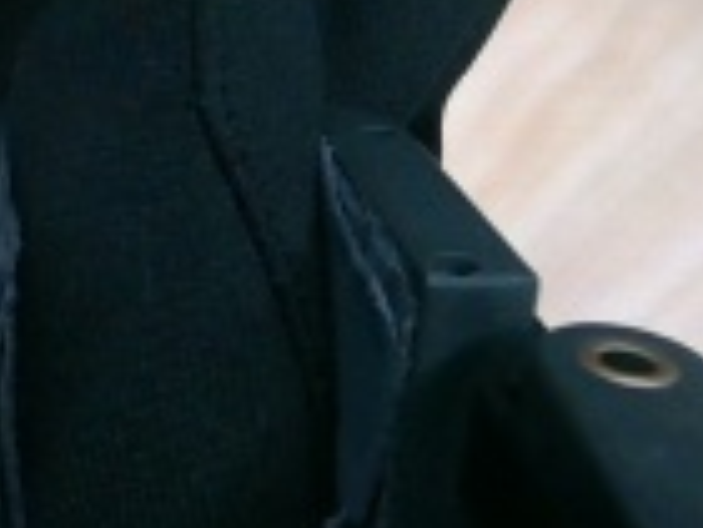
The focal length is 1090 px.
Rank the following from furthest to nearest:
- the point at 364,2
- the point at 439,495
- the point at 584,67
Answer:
the point at 584,67 → the point at 364,2 → the point at 439,495

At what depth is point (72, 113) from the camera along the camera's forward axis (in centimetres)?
10.0

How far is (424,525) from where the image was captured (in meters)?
0.092

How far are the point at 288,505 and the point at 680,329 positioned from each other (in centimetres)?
29.7

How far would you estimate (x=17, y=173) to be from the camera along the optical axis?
0.324ft

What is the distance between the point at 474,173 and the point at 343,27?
0.857 ft

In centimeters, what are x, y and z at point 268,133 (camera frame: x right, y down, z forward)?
(-0.8, -1.2, 10.3)

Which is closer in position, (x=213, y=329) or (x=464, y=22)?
(x=213, y=329)

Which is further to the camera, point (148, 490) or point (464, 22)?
point (464, 22)

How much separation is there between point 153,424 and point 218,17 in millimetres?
38

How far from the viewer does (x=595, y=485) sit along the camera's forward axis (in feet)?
0.231

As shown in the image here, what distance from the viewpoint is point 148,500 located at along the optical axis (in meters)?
0.098

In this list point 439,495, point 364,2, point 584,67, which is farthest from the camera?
point 584,67

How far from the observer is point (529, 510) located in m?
0.078

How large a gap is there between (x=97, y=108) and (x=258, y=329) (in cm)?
2.6

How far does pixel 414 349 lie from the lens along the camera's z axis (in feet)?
0.281

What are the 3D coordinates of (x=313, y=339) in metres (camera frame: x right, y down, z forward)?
(-0.004, 0.007, 0.102)

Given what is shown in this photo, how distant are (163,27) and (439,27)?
0.115 feet

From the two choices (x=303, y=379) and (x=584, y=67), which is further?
(x=584, y=67)

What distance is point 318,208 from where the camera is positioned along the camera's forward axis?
10.4 centimetres

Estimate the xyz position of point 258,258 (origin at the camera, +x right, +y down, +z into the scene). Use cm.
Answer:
(-0.9, 0.0, 10.1)

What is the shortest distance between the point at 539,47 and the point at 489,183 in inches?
2.31

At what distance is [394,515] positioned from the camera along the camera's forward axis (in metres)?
0.092
